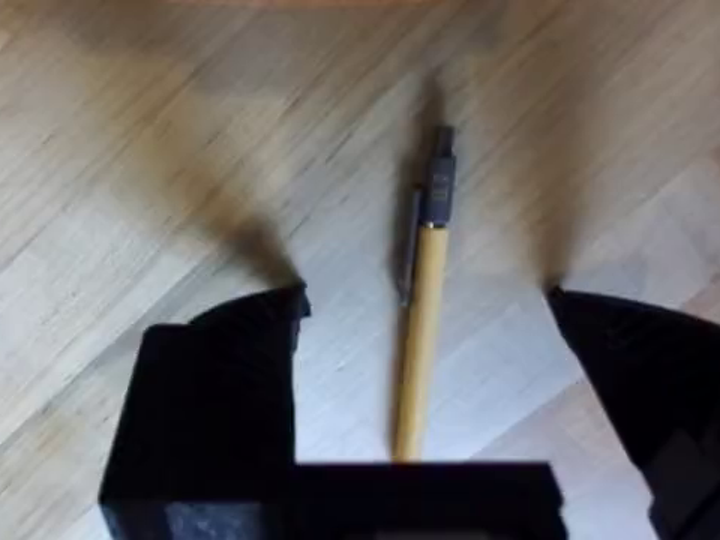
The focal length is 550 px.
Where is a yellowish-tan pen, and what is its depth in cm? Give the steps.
Location: (423, 278)
Edges: (402, 291), (439, 296)
Apparent span = √((439 - 402)² + (296 - 291)²) = 37 px
True span ≈ 1.3 cm
Depth = focal length × true span / apparent span = 550 × 1.3 / 37 = 19.3 cm
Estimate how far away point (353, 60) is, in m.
0.176
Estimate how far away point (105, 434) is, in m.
0.216
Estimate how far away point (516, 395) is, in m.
0.219
